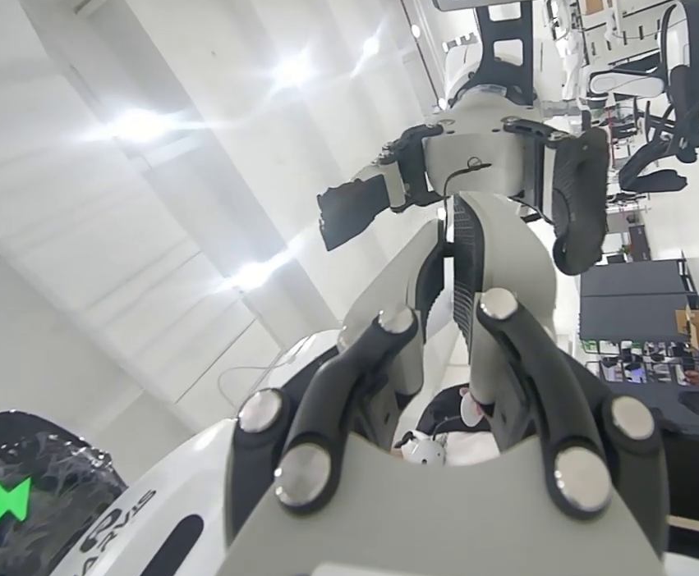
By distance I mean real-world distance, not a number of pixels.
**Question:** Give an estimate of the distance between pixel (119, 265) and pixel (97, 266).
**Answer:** From pixel (119, 265) to pixel (97, 266) it is 17 cm.

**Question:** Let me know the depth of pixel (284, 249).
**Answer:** Pixel (284, 249) appears at a camera distance of 525 cm.

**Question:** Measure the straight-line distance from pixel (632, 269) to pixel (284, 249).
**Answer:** Pixel (632, 269) and pixel (284, 249) are 457 cm apart.

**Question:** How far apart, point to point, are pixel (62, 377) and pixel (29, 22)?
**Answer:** The Euclidean distance from pixel (62, 377) to pixel (29, 22) measures 346 cm.

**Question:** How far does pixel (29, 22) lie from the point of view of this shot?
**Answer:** In this image, the depth of pixel (29, 22) is roughly 401 cm.

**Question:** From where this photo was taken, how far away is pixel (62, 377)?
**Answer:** Pixel (62, 377) sits 470 cm from the camera.

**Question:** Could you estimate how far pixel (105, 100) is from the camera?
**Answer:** Pixel (105, 100) lies at roughly 440 cm from the camera.

